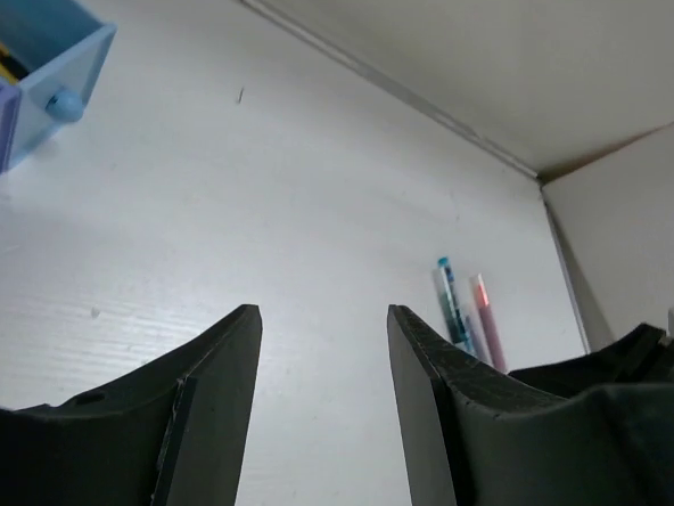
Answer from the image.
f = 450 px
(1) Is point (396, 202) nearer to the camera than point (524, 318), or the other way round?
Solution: point (396, 202)
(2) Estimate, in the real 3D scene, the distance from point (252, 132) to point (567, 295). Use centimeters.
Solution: approximately 54.1 cm
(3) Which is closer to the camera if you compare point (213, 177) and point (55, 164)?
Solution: point (55, 164)
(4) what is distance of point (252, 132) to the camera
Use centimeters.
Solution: approximately 39.1 cm
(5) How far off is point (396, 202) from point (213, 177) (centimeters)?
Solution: approximately 21.2 cm
